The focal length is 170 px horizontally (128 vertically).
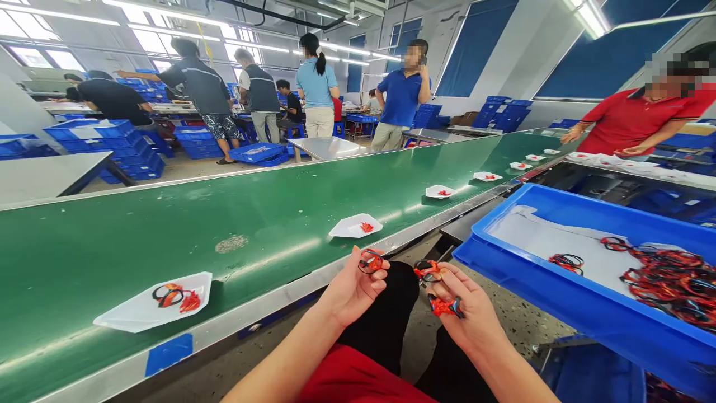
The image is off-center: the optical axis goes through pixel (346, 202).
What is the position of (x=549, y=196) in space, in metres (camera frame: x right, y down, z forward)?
(0.607, -0.024, 0.522)

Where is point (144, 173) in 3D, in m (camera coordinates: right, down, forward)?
(-2.629, -0.507, 2.263)

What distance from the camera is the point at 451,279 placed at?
24.6cm

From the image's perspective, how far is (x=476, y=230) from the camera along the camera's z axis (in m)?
0.322

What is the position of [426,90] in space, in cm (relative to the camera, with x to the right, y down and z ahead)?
(72.6, -136.2, 159.6)

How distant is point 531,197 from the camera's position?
1.833ft

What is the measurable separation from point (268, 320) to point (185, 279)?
0.172 m

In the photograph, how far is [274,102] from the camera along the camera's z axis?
2711 mm

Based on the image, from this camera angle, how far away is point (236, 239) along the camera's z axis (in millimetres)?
413

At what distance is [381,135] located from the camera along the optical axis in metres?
2.095

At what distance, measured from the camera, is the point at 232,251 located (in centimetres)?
38.3

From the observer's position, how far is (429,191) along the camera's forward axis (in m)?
0.628

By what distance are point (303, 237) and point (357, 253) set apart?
0.649 ft

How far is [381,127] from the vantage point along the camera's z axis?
2010 mm
